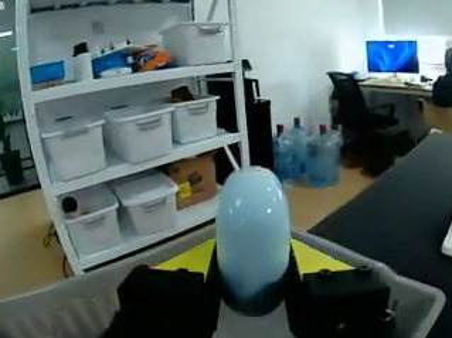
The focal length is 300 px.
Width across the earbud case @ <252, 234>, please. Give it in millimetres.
25 millimetres or so.
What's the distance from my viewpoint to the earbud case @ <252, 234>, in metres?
Looks like 0.089 metres.
